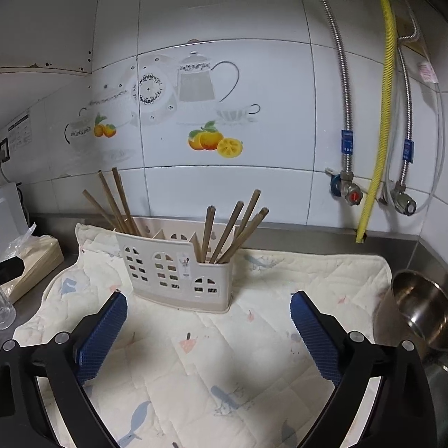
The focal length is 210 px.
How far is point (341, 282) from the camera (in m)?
0.363
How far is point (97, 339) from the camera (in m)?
0.075
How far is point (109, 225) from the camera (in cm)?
45.7
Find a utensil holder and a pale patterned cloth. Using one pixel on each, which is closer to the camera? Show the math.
Utensil holder: at (164, 270), depth ~ 32.8 cm
Pale patterned cloth: at (241, 383), depth ~ 23.1 cm
Comparison: 23.1 < 32.8
Closer: pale patterned cloth
